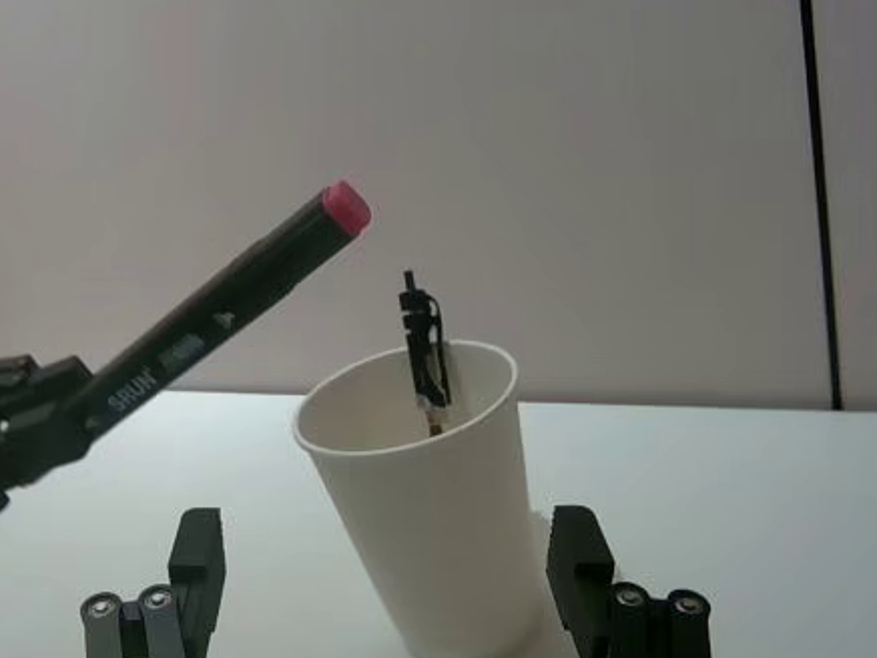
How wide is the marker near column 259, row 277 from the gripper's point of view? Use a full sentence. From the image, the width of the marker near column 259, row 277 is estimated at 1.5 cm.
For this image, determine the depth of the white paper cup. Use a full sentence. The estimated depth of the white paper cup from the camera is 27.6 cm.
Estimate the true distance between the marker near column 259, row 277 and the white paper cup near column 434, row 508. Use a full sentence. The Euclidean distance from the marker near column 259, row 277 to the white paper cup near column 434, row 508 measures 11.6 cm.
